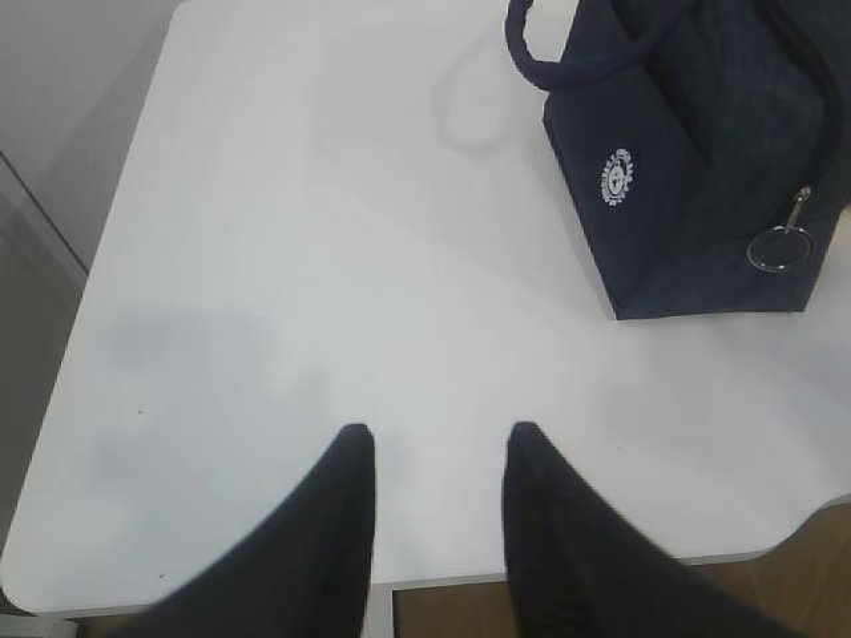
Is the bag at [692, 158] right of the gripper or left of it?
Right.

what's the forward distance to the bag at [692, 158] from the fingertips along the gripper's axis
0.226m.

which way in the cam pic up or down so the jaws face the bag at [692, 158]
Up.

